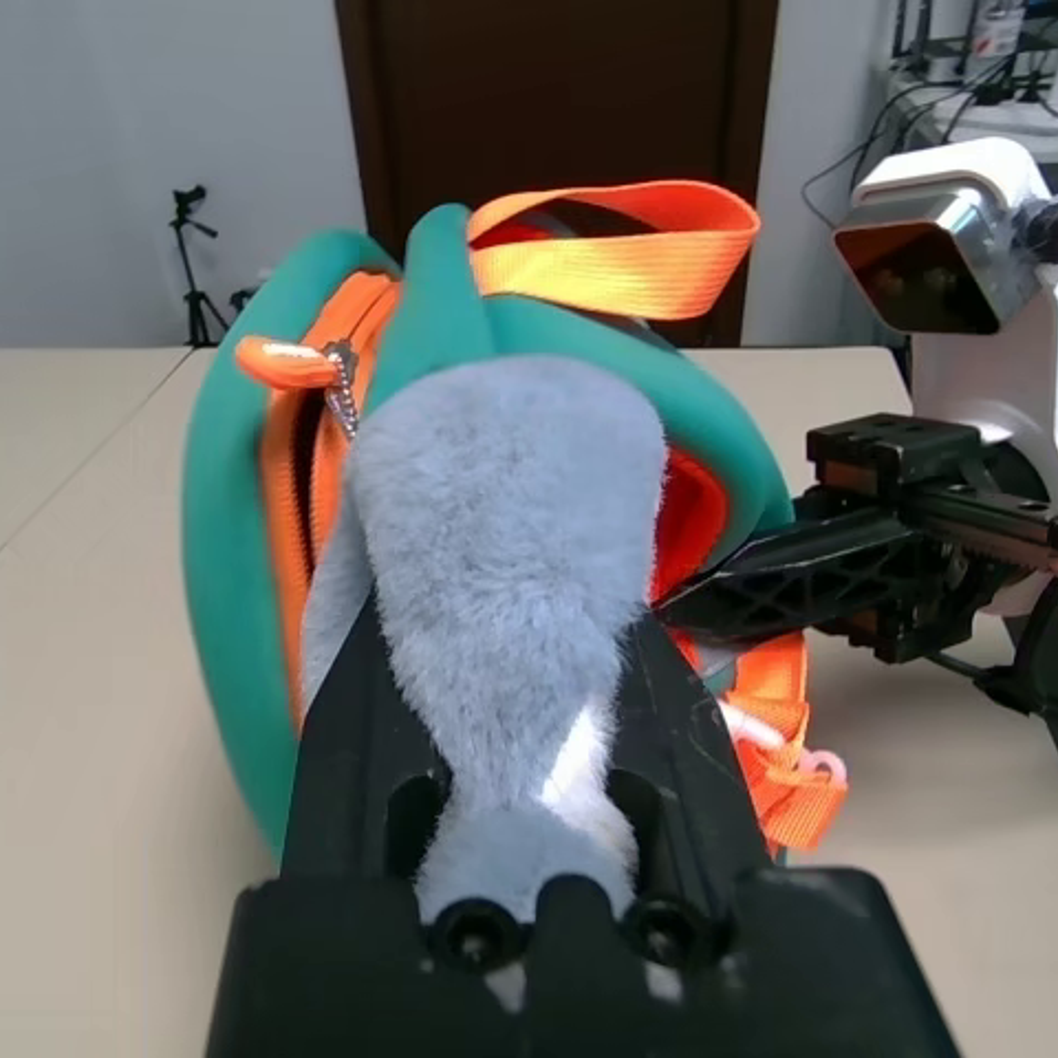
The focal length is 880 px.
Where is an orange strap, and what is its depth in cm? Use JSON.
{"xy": [666, 274], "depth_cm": 21.4}
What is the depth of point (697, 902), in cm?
6.8
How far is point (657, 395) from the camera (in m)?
0.200
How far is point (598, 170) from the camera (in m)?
2.125
